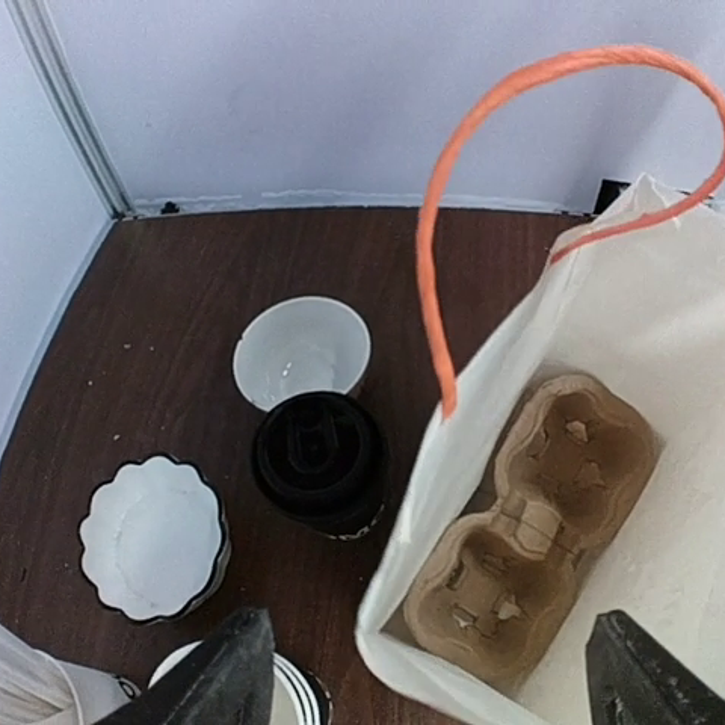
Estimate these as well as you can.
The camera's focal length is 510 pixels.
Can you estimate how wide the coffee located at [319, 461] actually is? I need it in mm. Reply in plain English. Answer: The true width of the coffee located at [319, 461] is 83 millimetres.
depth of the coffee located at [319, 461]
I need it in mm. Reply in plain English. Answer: The distance between the lens and the coffee located at [319, 461] is 297 millimetres.
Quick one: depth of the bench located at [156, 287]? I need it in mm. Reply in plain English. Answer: The depth of the bench located at [156, 287] is 542 millimetres.
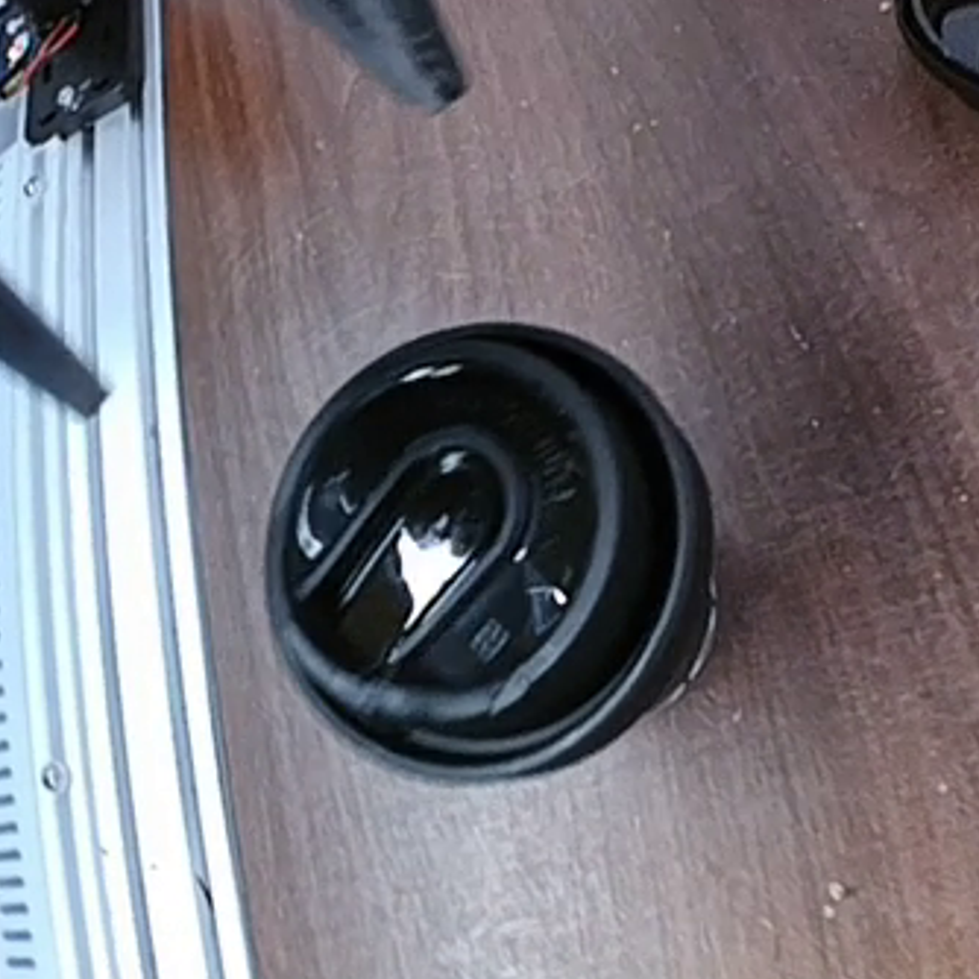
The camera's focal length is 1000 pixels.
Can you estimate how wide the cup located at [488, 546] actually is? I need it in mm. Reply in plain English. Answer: The true width of the cup located at [488, 546] is 80 millimetres.
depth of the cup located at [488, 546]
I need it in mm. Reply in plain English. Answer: The distance between the lens and the cup located at [488, 546] is 168 millimetres.
